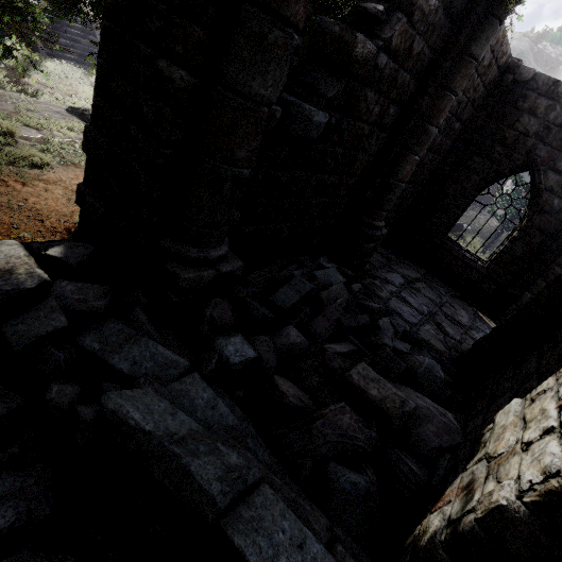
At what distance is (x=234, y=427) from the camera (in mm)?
2757

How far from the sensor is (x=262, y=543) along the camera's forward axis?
5.76ft

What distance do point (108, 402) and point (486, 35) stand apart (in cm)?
818

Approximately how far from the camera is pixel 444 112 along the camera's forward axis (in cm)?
694

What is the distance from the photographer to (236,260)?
4.38 m

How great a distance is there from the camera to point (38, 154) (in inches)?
339

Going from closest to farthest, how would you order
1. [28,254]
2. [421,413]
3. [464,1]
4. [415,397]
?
[28,254] < [421,413] < [415,397] < [464,1]

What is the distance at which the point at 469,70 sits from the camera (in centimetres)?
657

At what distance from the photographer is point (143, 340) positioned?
3.25m

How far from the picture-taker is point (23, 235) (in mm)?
6226

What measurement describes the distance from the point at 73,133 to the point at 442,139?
10835mm

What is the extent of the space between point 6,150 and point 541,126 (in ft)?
44.9

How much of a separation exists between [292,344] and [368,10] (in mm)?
4756

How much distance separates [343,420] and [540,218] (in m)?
9.92

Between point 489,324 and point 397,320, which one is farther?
point 489,324

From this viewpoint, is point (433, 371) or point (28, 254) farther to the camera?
point (433, 371)

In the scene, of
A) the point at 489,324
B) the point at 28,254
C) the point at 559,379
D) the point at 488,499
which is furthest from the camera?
the point at 489,324

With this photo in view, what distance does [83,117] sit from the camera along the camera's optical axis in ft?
39.3

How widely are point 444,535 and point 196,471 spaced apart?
1780mm

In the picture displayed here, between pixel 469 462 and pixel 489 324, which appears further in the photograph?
pixel 489 324

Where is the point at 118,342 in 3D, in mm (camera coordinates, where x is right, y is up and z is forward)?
(-1515, -591, 3192)

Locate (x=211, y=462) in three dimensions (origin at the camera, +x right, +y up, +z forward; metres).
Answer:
(-0.41, -1.08, 1.96)

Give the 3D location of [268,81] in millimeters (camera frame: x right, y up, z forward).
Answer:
(-109, 1765, 3136)
